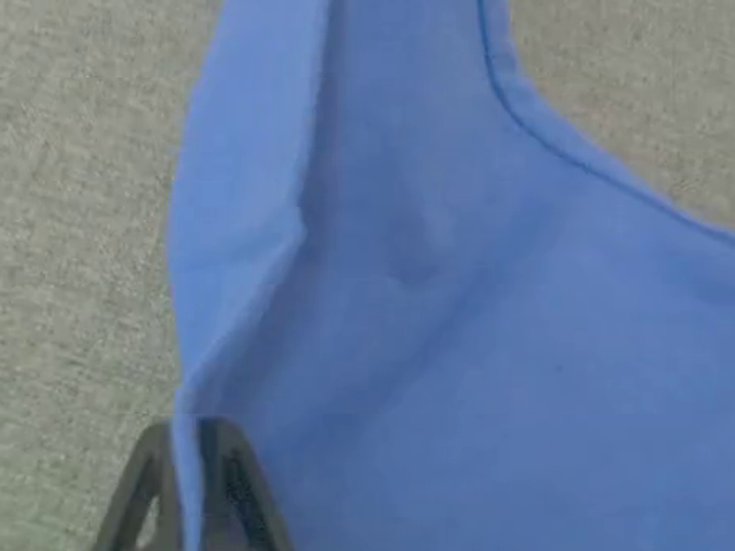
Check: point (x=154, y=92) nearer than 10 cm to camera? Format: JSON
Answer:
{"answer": false}
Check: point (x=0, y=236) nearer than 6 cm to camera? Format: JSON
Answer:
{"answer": false}
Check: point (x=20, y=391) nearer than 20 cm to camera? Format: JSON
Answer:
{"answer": true}
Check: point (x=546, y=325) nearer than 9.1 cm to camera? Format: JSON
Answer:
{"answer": false}
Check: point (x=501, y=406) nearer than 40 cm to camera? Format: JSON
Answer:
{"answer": true}
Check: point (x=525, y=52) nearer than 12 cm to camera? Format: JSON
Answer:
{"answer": false}
